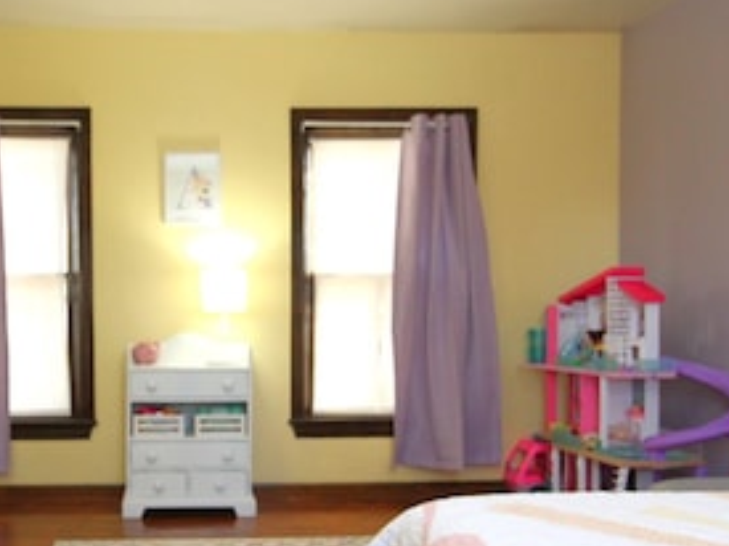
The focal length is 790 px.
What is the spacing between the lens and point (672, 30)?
14.0ft

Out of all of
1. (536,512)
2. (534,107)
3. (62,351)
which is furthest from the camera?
(534,107)

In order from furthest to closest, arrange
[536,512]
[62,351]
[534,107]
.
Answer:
[534,107] > [62,351] > [536,512]

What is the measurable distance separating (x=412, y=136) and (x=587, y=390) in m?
1.50

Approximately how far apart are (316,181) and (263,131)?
0.38 meters

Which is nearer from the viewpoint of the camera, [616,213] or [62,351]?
[62,351]

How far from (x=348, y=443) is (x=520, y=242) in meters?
1.40

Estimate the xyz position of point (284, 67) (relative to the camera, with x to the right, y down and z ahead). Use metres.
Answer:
(-0.44, -1.04, 4.21)

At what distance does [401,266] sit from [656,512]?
293 cm

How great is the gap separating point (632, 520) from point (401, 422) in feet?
9.76

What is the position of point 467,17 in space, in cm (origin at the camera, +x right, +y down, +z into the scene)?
(46, -124, 426)

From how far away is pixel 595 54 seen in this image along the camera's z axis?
4.64m

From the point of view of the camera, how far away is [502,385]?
14.3 ft

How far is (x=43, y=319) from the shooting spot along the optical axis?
3.84 m

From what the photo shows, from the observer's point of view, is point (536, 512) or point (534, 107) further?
point (534, 107)

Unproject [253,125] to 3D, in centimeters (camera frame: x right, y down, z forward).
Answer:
(-59, -75, 415)

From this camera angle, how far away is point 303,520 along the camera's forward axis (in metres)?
3.59

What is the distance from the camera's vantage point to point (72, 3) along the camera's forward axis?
3.68m

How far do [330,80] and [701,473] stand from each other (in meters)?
2.56

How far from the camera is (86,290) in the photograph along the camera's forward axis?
12.7 feet

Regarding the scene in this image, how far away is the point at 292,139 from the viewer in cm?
419

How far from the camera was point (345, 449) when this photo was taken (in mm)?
4155
